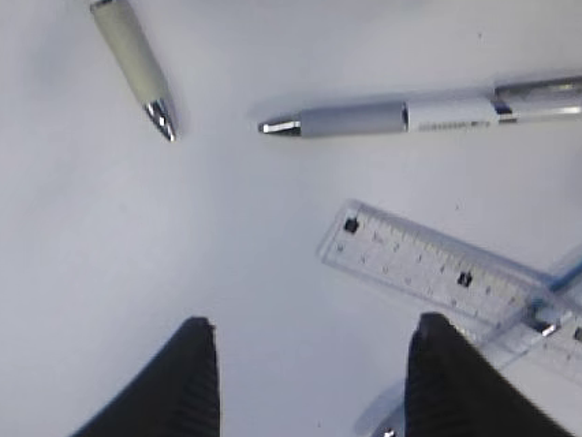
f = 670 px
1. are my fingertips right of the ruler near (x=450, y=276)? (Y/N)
N
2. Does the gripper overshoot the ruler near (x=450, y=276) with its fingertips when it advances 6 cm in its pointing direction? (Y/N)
N
